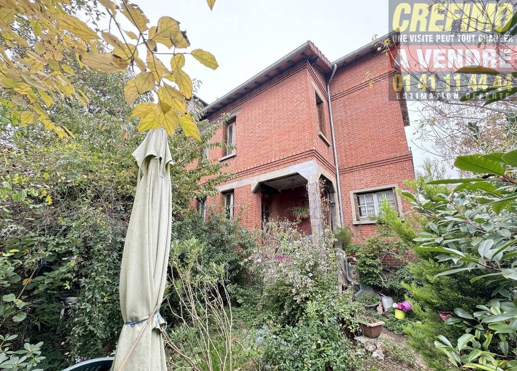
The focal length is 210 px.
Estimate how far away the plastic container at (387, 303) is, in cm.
493.0
